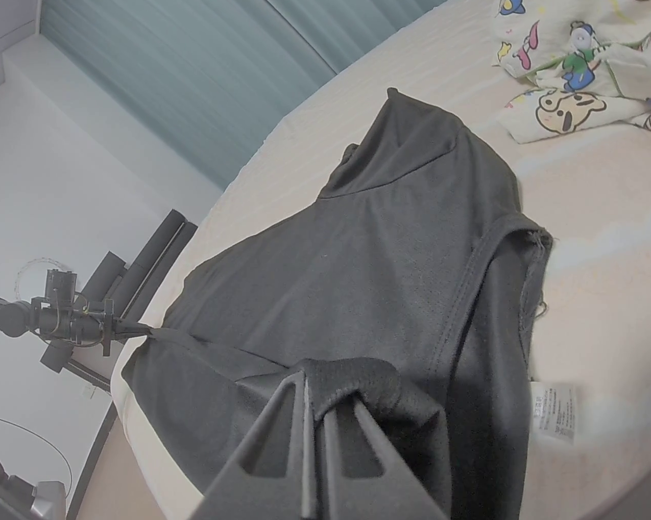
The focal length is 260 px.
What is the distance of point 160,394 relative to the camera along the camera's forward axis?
286 mm

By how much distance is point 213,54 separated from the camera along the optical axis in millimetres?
1366

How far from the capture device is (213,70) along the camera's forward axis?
4.819 ft

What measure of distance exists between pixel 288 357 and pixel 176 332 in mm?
255

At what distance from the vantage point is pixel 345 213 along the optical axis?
26.0 centimetres

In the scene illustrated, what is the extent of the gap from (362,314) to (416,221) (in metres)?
0.080

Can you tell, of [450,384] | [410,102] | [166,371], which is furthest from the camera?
[166,371]

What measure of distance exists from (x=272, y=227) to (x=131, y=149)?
2.434 m

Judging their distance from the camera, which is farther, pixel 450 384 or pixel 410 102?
pixel 410 102

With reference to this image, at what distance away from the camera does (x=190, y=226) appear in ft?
6.971

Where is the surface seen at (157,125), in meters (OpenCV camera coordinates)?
(-1.520, -1.208, 1.928)

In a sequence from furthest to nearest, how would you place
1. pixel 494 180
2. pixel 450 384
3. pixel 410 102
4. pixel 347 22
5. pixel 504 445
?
pixel 347 22
pixel 410 102
pixel 494 180
pixel 450 384
pixel 504 445

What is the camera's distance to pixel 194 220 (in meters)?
2.271

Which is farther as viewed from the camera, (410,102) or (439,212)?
(410,102)

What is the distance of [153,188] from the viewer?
6.630 feet

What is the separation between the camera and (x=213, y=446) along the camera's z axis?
0.182 meters

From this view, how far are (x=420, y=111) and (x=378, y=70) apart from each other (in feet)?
1.652

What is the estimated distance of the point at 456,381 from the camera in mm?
108

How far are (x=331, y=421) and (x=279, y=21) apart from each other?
1.774 metres

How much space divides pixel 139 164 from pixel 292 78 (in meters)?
1.579

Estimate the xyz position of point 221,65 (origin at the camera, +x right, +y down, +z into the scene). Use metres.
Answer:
(-0.691, -1.311, 1.421)

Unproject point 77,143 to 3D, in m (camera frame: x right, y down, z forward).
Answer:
(-2.141, -0.977, 1.579)

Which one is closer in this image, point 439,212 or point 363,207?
point 439,212
